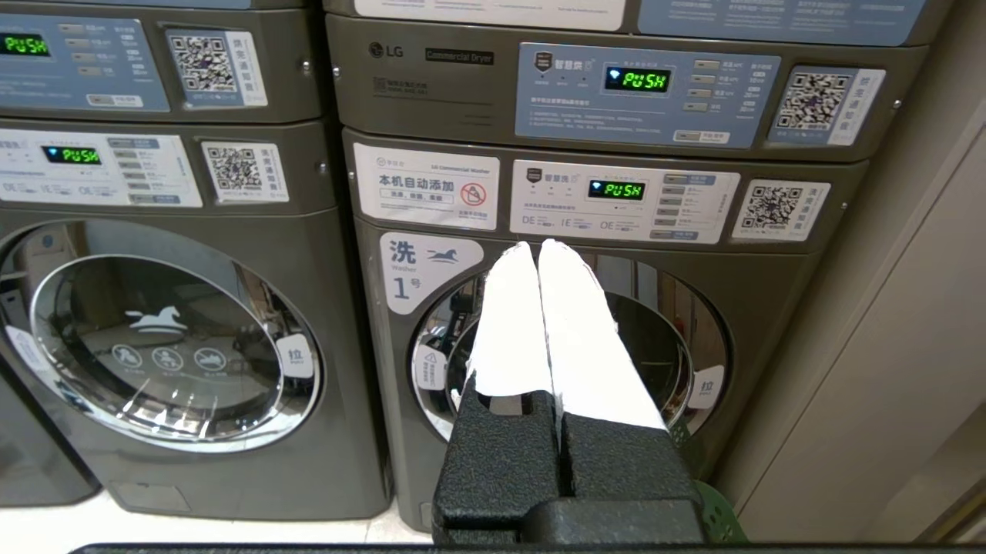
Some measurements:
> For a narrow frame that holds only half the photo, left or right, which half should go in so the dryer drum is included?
left
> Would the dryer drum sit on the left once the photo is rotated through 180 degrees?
no
